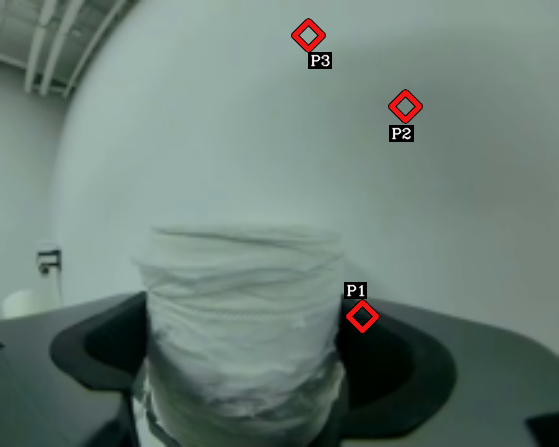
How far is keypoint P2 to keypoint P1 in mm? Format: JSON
{"value_mm": 137}

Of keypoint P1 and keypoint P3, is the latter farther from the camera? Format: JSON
{"value": true}

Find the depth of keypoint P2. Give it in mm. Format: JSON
{"value_mm": 113}

